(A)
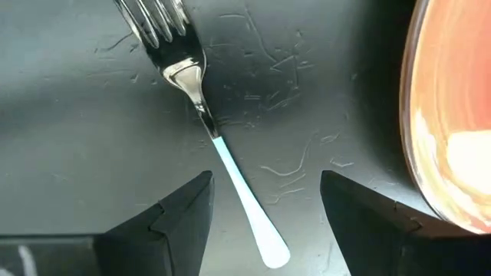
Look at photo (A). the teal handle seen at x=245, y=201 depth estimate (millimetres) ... 159
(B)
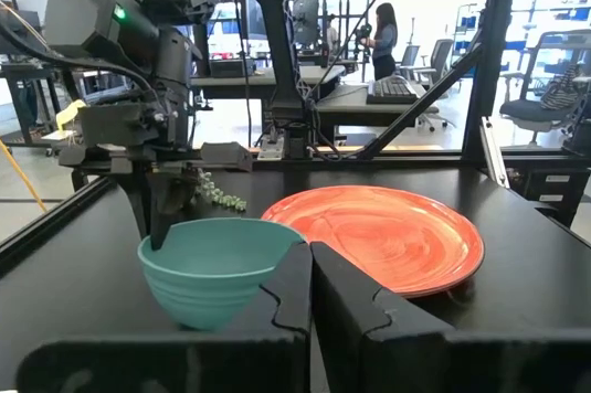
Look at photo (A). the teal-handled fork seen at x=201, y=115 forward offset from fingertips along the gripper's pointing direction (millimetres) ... 36
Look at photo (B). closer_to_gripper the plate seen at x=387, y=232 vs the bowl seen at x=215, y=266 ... bowl
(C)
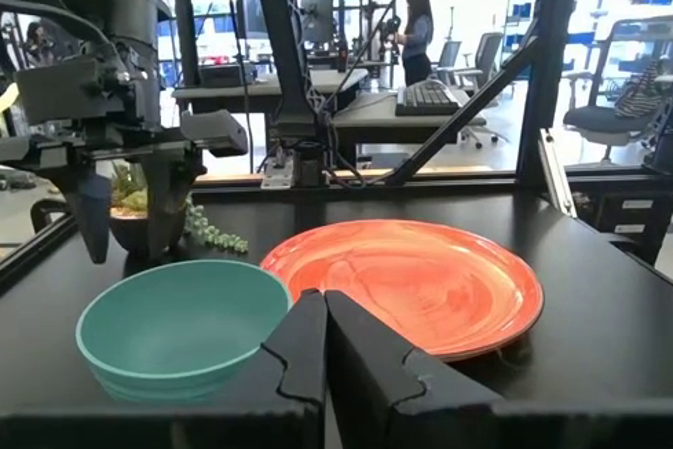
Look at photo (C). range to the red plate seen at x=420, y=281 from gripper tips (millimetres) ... 376
